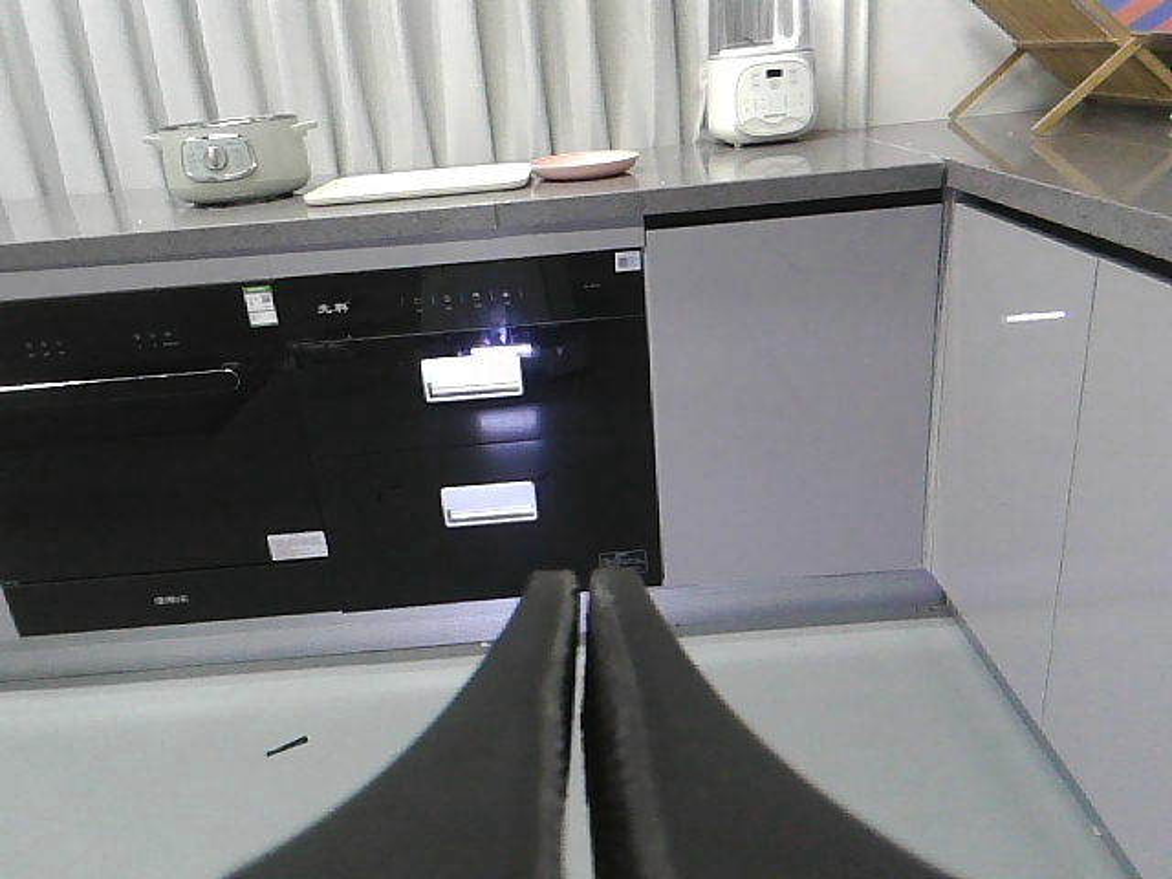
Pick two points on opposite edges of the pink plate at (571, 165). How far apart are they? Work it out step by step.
Actual span ≈ 17.1 cm
Opposite edges: (533, 169), (634, 161)
Span in the image = √((634 − 533)² + (169 − 161)²) = 101 px
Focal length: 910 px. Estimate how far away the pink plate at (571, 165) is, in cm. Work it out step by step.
Depth = focal length × actual span / span in the image = 910 × 17.1 / 101 = 154.1 cm
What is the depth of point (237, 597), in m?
1.663
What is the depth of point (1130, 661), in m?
0.990
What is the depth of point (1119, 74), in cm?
154.7
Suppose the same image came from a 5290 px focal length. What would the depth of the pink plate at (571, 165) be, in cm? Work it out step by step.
Depth = focal length × actual span / span in the image = 5290 × 17.1 / 101 = 895.6 cm
